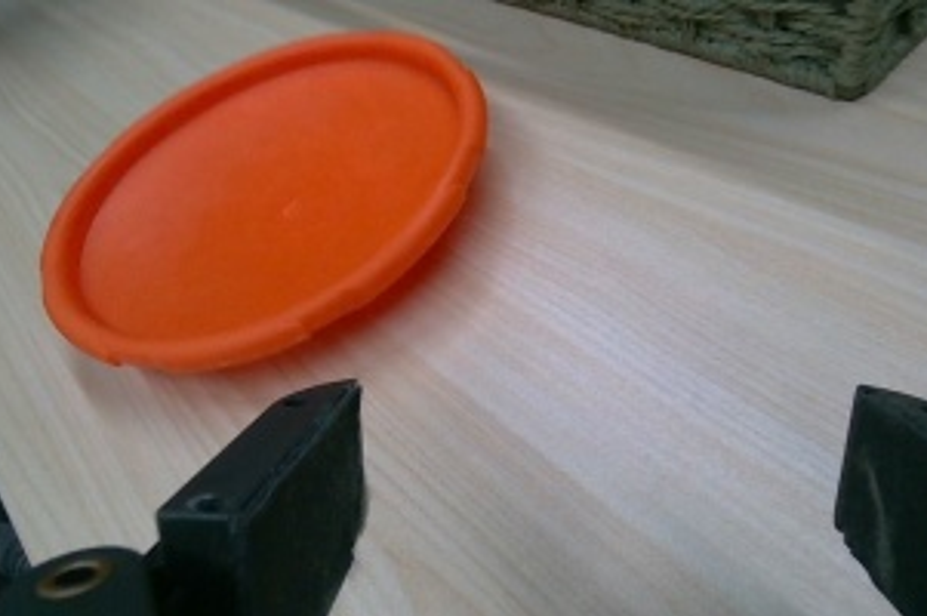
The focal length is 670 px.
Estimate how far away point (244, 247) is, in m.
0.218
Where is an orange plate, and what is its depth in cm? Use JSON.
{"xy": [266, 201], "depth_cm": 23.1}
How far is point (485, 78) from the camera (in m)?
0.252
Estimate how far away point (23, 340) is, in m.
0.230
